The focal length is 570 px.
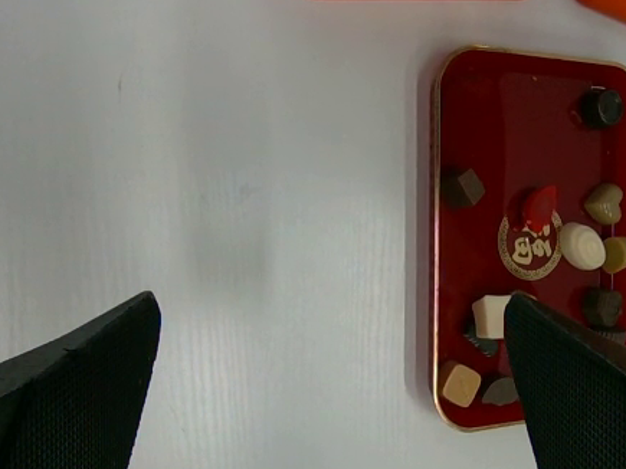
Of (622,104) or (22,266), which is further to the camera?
(622,104)

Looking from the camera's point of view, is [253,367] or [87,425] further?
[253,367]

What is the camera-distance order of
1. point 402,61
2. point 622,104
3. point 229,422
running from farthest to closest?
point 622,104 → point 402,61 → point 229,422

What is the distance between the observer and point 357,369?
1.123 ft

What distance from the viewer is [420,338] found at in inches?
13.96

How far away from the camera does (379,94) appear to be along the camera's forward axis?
1.122ft

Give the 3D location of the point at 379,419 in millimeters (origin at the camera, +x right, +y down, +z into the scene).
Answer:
(41, 115, 348)

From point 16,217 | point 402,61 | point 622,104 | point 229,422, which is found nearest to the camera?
point 16,217

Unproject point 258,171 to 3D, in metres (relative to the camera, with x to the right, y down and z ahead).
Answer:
(-0.030, -0.035, 0.321)

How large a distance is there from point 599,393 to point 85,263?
0.262 metres

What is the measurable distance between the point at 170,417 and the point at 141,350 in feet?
0.623

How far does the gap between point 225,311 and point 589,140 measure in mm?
276

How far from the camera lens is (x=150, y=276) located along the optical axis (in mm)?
305

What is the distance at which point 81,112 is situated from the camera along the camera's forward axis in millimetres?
294

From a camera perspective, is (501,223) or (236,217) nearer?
(236,217)

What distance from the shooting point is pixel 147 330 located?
5.60 inches

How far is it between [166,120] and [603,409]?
0.264m

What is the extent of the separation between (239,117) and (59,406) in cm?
23.8

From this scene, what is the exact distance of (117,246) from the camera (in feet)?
0.985

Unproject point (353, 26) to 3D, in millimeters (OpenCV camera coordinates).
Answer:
(24, -124, 336)

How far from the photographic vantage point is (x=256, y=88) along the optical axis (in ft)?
1.049

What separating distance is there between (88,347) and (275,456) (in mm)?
245

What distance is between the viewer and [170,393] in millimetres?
310
